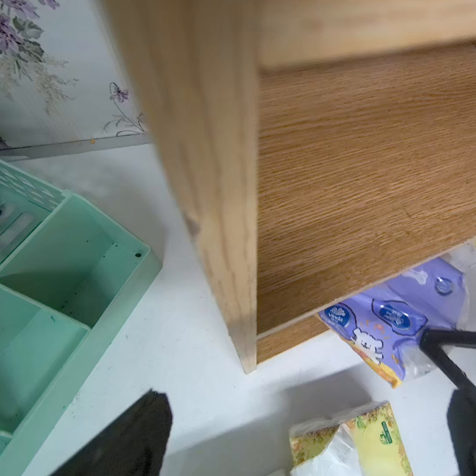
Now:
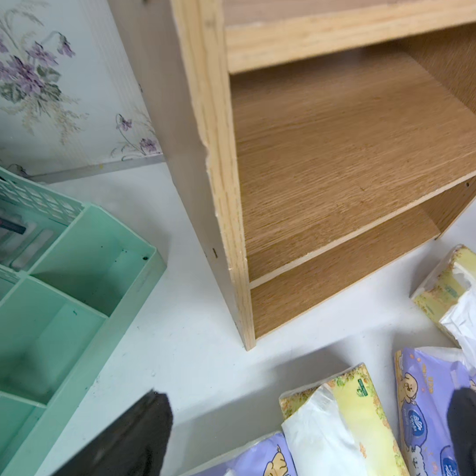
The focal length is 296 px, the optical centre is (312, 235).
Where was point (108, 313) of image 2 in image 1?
[91, 323]
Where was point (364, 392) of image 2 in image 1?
[388, 439]
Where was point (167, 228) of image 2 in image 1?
[165, 220]
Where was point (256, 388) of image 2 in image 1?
[260, 416]
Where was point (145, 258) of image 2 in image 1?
[138, 255]
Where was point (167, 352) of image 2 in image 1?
[160, 368]
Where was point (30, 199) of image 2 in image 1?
[5, 179]
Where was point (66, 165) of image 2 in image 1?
[53, 138]
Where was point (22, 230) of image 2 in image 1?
out of view
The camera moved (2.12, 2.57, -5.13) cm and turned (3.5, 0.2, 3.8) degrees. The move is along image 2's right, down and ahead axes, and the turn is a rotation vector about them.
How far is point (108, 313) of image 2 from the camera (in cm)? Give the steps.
Match in image 1: (91, 323)
Lens distortion: small, but non-square pixels can throw off triangulation
Depth: about 34.1 cm
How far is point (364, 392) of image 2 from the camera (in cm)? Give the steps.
Match in image 1: (388, 439)
Lens distortion: small, but non-square pixels can throw off triangulation
Depth: about 29.0 cm
